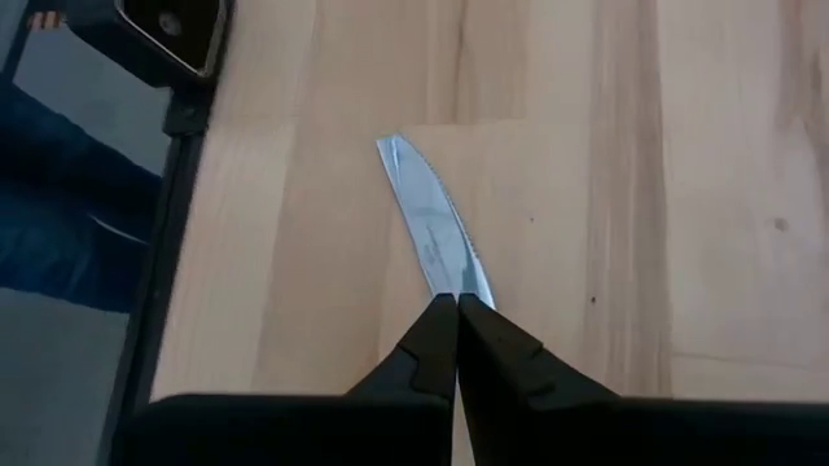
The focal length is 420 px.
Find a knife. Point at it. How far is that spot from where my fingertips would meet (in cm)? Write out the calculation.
Where the fingertips would meet: pixel (457, 304), depth ≈ 10.9 cm
Knife: pixel (434, 240), depth ≈ 14.7 cm
Ahead = object depth - fingertip depth = 14.7 - 10.9 = 3.8 cm
Right of the fingertips ≈ -0.4 cm
Down from the fingertips ≈ -1.6 cm
Distance = √(ahead² + right² + down²) = √(3.8² + (-0.4)² + (-1.6)²) = 4.1 cm
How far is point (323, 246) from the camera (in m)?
0.157
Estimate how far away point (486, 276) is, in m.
0.140
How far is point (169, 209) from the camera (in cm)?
17.7
